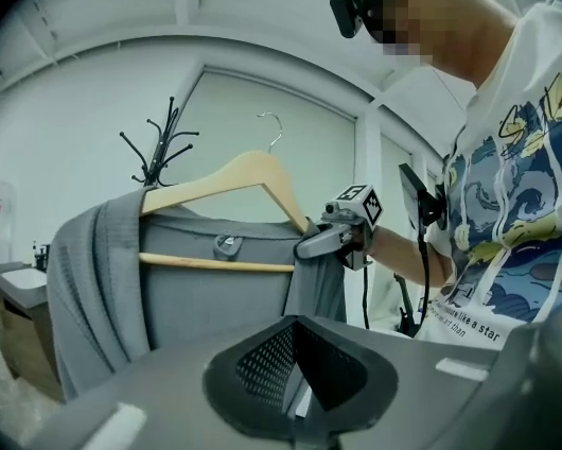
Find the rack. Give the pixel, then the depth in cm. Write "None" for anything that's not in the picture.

x=158, y=150, 62 cm

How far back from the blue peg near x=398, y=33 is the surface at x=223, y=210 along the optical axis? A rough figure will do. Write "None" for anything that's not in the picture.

None

